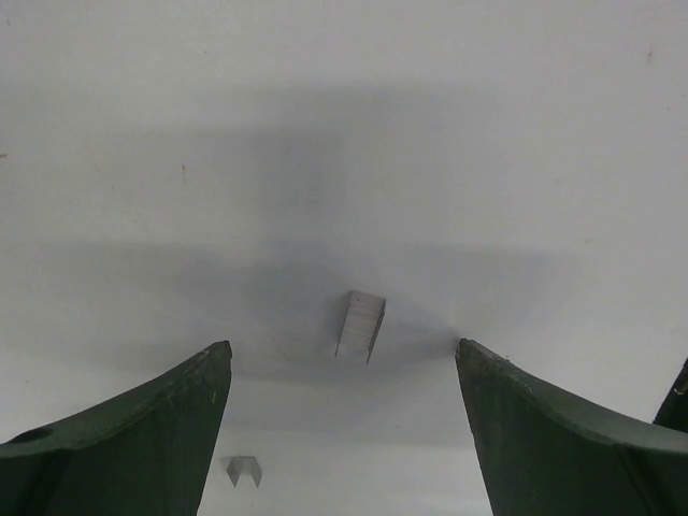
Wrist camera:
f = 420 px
Prompt: Let me know the depth of the surface at (476, 231).
Response: About 0.124 m.

Prompt: nearer the camera? the surface at (197, 28) or the surface at (552, 344)
Response: The surface at (197, 28).

Prompt: Could you estimate how far the surface at (502, 474) is from the camera?
Response: About 0.100 m.

Prompt: How far does the surface at (502, 474) sit from the surface at (582, 36)?
Response: About 0.103 m.

Prompt: distance camera the surface at (582, 36)
Response: About 0.093 m.

Prompt: Say which is more distant from the camera: the surface at (127, 213) or the surface at (455, 495).
Response: The surface at (455, 495).

Prompt: Let me check the distance from the surface at (127, 213) to the surface at (455, 495).
Response: About 0.190 m.

